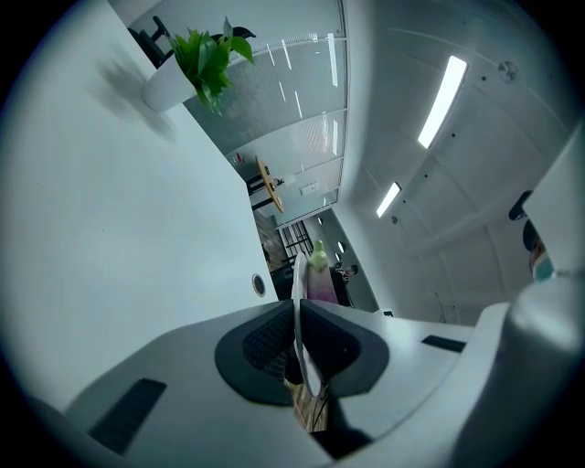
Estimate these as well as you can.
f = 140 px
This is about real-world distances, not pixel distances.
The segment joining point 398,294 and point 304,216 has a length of 363 cm.
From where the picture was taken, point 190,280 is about 16 cm away.
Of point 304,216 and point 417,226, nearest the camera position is point 417,226.
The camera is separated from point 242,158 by 201 cm.
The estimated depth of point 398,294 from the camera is 311 cm.
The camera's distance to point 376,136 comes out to 243 cm.
